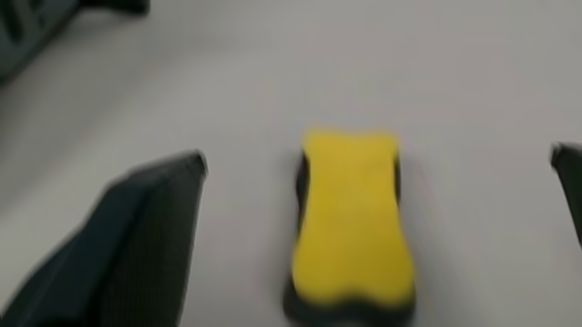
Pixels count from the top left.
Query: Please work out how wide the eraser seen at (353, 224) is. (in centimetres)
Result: 3.3
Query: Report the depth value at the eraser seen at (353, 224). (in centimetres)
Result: 16.5
